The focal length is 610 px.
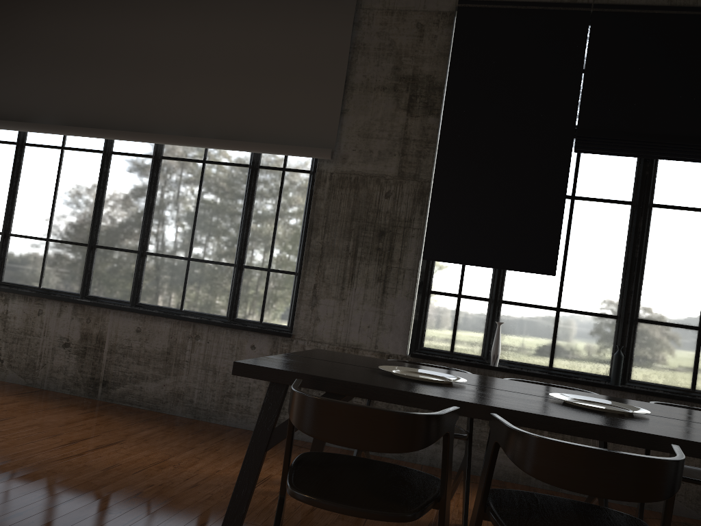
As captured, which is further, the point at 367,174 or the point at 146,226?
the point at 146,226

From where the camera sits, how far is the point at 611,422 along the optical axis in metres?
2.80

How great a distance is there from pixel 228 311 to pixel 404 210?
2060 mm

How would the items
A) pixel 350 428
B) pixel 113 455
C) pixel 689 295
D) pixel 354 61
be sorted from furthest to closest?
pixel 354 61, pixel 689 295, pixel 113 455, pixel 350 428

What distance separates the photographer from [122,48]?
21.4ft

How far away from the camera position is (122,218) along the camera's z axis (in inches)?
258

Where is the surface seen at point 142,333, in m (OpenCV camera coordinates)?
(-2.16, 0.53, 6.29)

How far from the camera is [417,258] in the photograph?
18.8 feet

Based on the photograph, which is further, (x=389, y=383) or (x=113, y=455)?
(x=113, y=455)

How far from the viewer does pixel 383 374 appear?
11.3ft

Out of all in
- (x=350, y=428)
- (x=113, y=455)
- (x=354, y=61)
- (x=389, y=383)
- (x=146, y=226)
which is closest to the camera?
(x=350, y=428)

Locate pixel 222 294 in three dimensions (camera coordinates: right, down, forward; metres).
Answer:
(-1.32, 0.13, 6.24)

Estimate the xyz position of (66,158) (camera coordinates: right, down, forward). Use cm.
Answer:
(-315, -138, 674)

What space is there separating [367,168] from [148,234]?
2.45m

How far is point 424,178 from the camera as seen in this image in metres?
5.78

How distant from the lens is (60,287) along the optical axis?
665cm

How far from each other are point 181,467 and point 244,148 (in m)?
3.11

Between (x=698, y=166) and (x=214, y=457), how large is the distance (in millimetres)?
4849

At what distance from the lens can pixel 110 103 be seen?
21.4 feet

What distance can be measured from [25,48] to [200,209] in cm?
280

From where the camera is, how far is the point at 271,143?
6.06 metres

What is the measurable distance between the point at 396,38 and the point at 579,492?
193 inches

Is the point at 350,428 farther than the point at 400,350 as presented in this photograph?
No
